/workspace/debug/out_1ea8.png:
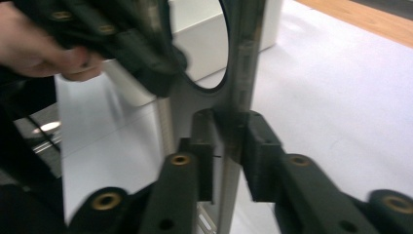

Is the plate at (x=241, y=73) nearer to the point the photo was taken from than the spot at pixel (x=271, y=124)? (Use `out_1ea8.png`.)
yep
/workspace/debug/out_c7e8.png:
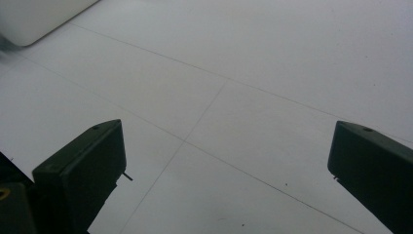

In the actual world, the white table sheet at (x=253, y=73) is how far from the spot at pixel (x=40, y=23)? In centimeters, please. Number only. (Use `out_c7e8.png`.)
34.4
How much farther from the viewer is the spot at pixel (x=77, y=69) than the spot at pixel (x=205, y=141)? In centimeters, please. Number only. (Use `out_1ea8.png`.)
9.9
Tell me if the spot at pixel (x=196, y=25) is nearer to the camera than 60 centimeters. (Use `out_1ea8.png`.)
yep
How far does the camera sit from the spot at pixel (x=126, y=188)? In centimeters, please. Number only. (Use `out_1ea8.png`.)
24.8
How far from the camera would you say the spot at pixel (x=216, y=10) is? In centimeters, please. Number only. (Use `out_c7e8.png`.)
33.4
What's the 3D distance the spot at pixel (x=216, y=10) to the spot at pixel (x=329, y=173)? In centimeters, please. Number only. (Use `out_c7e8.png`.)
28.1
